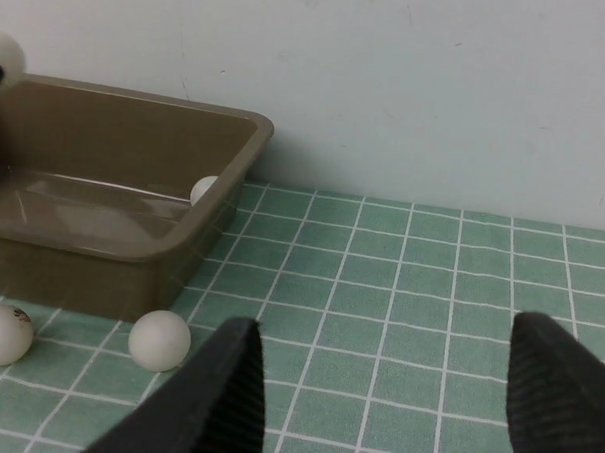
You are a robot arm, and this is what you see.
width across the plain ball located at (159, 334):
1.6 in
